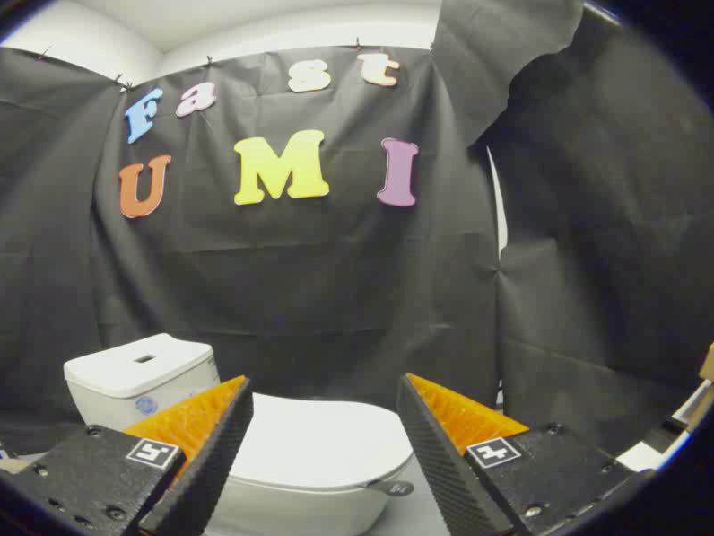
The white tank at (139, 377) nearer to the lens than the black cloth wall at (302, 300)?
Yes.
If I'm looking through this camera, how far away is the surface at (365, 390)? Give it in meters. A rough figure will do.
Roughly 1.20 meters.
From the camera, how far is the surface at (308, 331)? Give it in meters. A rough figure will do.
1.16 meters, roughly.
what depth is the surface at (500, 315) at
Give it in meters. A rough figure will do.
It's about 0.97 meters away.
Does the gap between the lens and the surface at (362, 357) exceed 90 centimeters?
Yes.
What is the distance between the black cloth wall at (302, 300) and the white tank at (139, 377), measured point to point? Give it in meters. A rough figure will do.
About 0.79 meters, straight-line.
